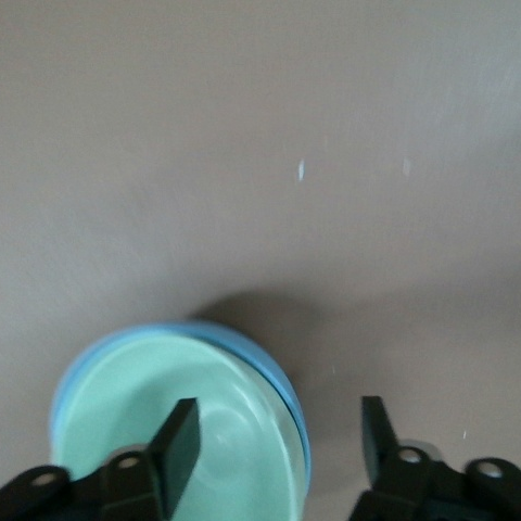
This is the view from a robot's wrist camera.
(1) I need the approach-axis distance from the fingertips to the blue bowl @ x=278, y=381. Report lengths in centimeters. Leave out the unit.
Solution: 2.9
